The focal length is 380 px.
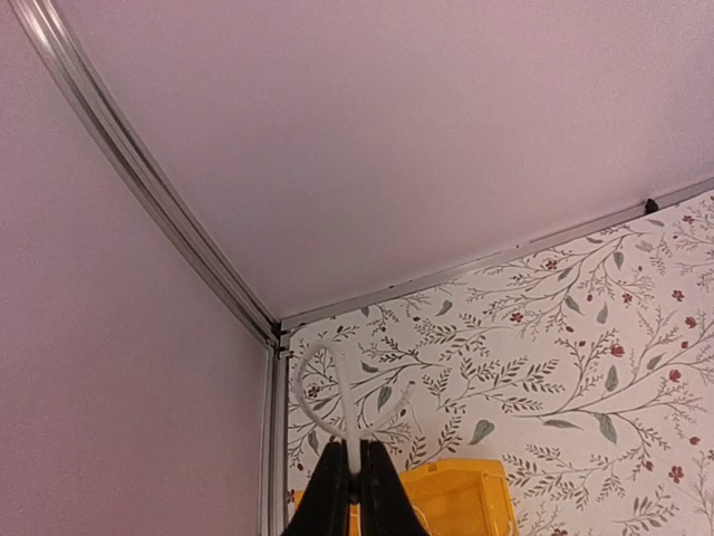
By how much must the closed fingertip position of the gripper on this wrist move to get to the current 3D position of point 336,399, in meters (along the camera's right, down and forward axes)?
(-0.021, 0.109, 0.336)

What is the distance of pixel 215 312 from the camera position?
1.553 ft

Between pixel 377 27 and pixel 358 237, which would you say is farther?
pixel 358 237

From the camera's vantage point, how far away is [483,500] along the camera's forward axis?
0.853 ft

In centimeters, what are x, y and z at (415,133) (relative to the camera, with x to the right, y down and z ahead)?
(6.6, -13.7, 38.6)

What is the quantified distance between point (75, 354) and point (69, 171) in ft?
0.56

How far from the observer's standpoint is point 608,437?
28.4 cm

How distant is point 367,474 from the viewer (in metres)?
0.07

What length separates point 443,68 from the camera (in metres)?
0.34

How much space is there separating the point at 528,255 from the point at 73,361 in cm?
51.9

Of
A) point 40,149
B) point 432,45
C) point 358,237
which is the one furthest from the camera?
point 358,237

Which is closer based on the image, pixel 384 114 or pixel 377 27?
pixel 377 27

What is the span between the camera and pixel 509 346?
39.7 cm

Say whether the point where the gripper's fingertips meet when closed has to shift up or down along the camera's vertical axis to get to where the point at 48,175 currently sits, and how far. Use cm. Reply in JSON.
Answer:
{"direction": "up", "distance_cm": 12.9}

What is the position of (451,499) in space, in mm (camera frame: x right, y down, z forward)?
(92, 223, 303)

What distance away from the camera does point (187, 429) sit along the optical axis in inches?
13.60

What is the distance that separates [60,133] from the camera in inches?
10.84

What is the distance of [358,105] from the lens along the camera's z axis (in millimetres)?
361

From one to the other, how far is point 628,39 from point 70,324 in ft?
2.06

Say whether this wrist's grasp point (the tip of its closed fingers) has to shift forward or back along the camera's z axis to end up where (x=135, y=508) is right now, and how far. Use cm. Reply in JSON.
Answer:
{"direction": "forward", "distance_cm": 14.5}

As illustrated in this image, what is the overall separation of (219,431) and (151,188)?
0.29 meters

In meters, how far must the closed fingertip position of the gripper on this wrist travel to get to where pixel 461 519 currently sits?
0.28

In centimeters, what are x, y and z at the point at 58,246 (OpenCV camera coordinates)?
(-25.1, -1.4, 25.6)

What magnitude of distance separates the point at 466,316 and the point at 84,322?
40.8cm

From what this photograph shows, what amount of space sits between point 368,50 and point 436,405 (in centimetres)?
36.6

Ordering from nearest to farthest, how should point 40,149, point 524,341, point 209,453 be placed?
point 40,149
point 209,453
point 524,341

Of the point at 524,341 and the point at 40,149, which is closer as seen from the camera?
the point at 40,149
